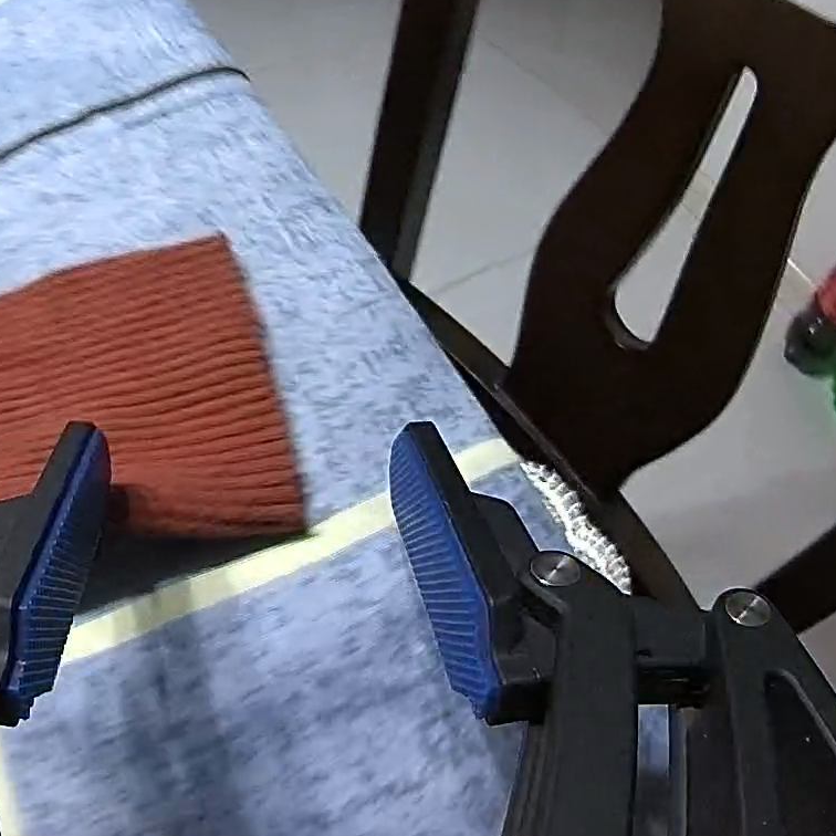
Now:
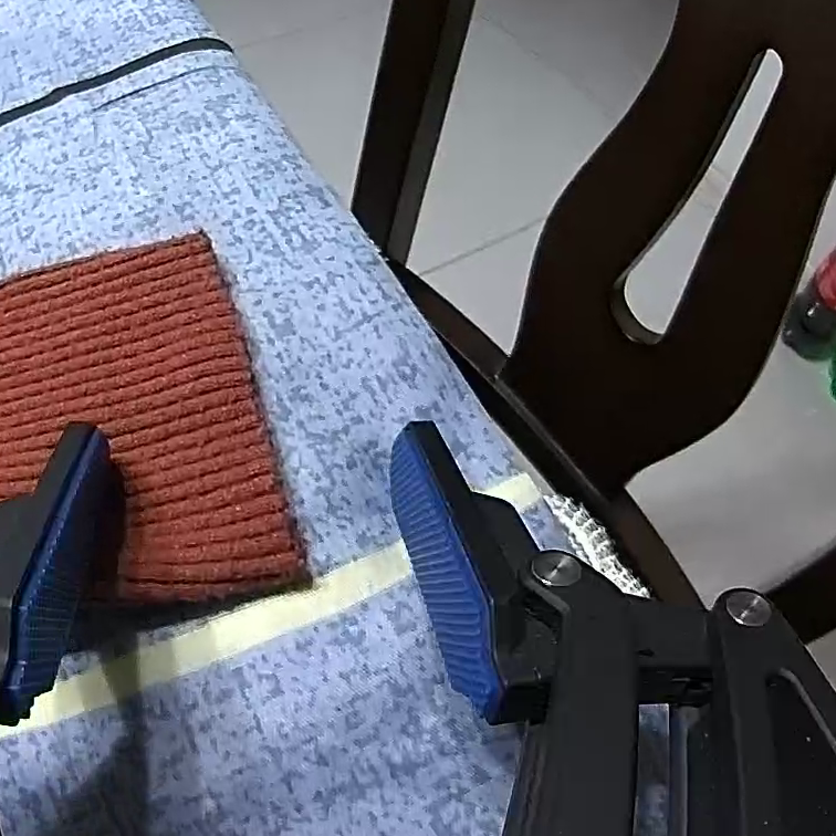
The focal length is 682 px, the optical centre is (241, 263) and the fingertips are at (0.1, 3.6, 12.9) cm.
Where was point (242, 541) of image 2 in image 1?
[252, 491]
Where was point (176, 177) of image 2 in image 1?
[198, 188]
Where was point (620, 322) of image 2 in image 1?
[611, 330]
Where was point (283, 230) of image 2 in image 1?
[292, 234]
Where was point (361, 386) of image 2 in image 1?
[359, 358]
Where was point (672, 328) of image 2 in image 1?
[660, 335]
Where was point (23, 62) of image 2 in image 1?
[57, 85]
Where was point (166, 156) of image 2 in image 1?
[188, 170]
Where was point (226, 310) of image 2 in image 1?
[241, 299]
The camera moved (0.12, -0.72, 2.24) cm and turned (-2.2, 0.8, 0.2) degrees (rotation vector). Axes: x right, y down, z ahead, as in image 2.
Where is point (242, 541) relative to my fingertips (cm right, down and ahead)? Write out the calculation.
Same point in image 1: (252, 491)
Lens distortion: small
Without the rotation = (252, 491) rotated by (2.2, -0.8, -0.2) degrees = (243, 462)
Shift in y = 462 - 541 = -79 px
Pixels from centre = 462 - 263 = 199 px
Depth = (focal length * move down - pixels from centre * move ahead) / shift = (682 * (-0.72) - 199 * 2.24) / (-79) = (-491.04 - 445.76) / (-79) = -936.8 / (-79) = 11.9 cm
Right of the camera ≈ 0.0 cm
Down from the camera ≈ 5.2 cm
From the fingertips = (right, down, depth) - fingertips = (0.0, 5.2, 11.9) - (0.1, 3.6, 12.9) = (-0.1, 1.6, -1.0) cm
Between the fingers? maybe
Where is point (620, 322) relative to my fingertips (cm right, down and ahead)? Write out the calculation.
Same point in image 1: (611, 330)
Lens distortion: too large to triangulate
Depth ≈ 30.0 cm
Right of the camera ≈ 18.8 cm
Down from the camera ≈ 2.9 cm
From the fingertips = (right, down, depth) - fingertips = (18.8, 2.9, 30.0) - (0.1, 3.6, 12.9) = (18.7, -0.7, 17.1) cm
Between the fingers? no
